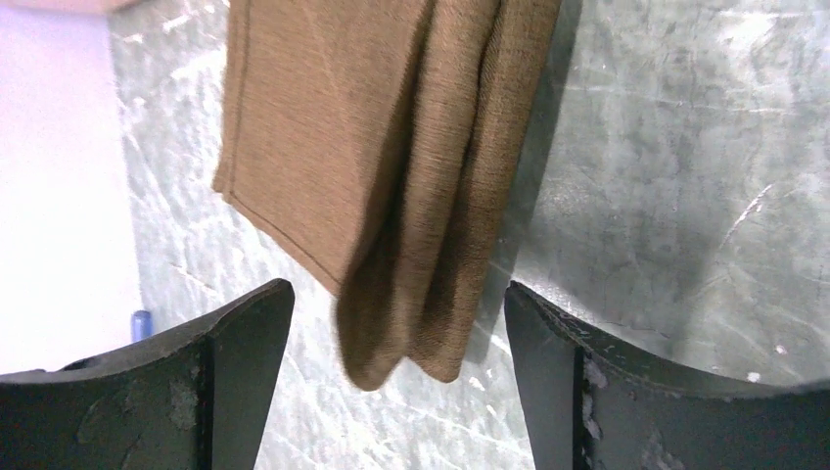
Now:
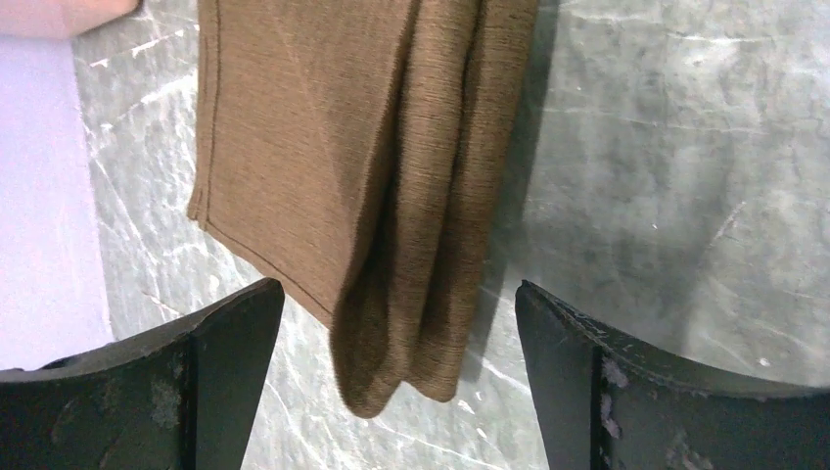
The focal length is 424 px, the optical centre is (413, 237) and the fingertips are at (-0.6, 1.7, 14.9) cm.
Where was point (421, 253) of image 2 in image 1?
[428, 237]
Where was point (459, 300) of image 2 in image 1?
[466, 284]
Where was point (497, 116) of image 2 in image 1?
[513, 104]
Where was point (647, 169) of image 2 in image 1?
[670, 150]
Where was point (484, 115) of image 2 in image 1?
[500, 103]
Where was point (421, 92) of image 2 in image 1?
[436, 77]
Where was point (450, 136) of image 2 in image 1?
[463, 122]
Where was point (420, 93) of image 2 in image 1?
[435, 78]
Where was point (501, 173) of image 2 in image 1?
[515, 161]
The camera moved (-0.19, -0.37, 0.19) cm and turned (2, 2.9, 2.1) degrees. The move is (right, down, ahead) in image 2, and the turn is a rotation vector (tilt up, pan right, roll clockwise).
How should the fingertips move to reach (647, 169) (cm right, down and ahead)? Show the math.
In image 1: (670, 150)
Lens distortion: small
Without the rotation = (670, 150) rotated by (-2, -2.9, -2.1) degrees = (637, 159)
Parallax in x = 637 - 647 = -10 px
Pixels from centre = 637 - 413 = 224 px
Depth = (focal length × move right - pixels from centre × move ahead) / parallax = (424 × (-0.19) - 224 × 0.19) / (-10) = (-80.56 - 42.56) / (-10) = -123.12 / (-10) = 12.3 cm
Right of the camera = (x - centre x) × depth / focal length = (647 - 413) × 12.3 / 424 = 6.8 cm
Down from the camera = (y - centre y) × depth / focal length = (169 - 237) × 12.3 / 424 = -2.0 cm
From the fingertips = (right, down, depth) - fingertips = (6.8, -2.0, 12.3) - (-0.6, 1.7, 14.9) = (7.4, -3.7, -2.6) cm
Between the fingers? no
